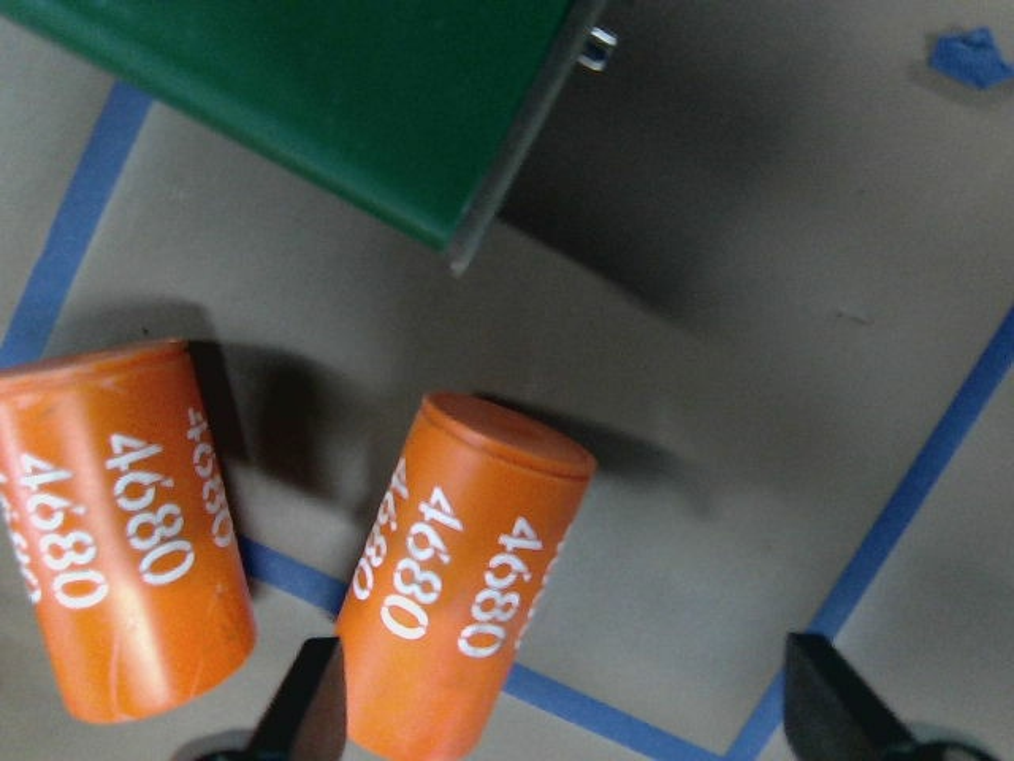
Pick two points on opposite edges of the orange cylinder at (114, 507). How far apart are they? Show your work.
Actual span ≈ 8.2 cm
Edge pixels: (77, 357), (165, 710)
Span in the image = sqrt((165 - 77)^2 + (710 - 357)^2) = 364 px
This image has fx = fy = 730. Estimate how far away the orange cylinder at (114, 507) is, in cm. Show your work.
Distance from the camera = focal length * actual span / span in the image = 730 * 8.2 / 364 = 16.4 cm
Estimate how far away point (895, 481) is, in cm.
21.7
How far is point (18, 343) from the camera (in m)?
0.19
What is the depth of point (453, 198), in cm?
12.4
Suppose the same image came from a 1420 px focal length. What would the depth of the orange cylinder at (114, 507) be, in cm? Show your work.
Distance from the camera = focal length * actual span / span in the image = 1420 * 8.2 / 364 = 32.0 cm
